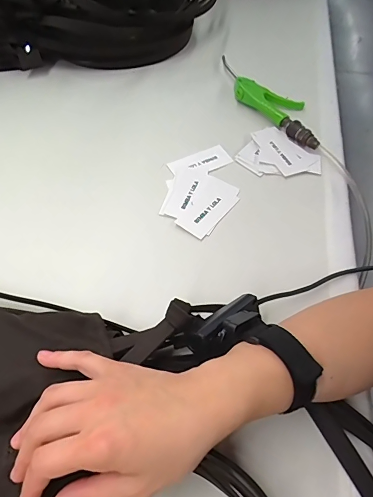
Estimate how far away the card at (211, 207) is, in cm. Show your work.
Opposite edges: (227, 182), (190, 233)
Actual size ≈ 7.8 cm
Size in pixels = √((227 − 190)² + (233 − 182)²) = 63 px
Focal length ≈ 370 px
Depth = focal length × actual size / size in pixels = 370 × 7.8 / 63 = 45.8 cm
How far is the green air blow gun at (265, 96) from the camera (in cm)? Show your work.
Opposite edges: (222, 56), (317, 148)
Actual size ≈ 21.4 cm
Size in pixels = √((317 − 222)² + (148 − 56)²) = 132 px
Depth = focal length × actual size / size in pixels = 370 × 21.4 / 132 = 60.0 cm
